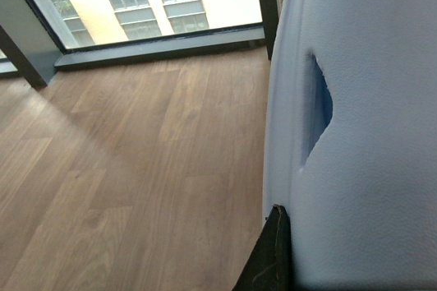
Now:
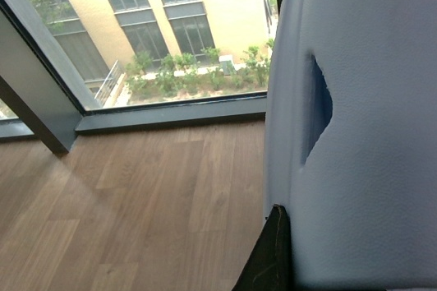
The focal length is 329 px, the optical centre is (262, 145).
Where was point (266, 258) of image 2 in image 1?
on the gripper
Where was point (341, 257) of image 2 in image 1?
on the gripper
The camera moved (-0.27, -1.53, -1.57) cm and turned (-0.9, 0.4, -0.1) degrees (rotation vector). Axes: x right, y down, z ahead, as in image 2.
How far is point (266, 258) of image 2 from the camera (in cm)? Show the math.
In image 1: it moves with the camera, so can't triangulate
Depth: about 7.2 cm
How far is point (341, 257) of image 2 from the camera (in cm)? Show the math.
In image 1: it moves with the camera, so can't triangulate
Depth: about 6.5 cm
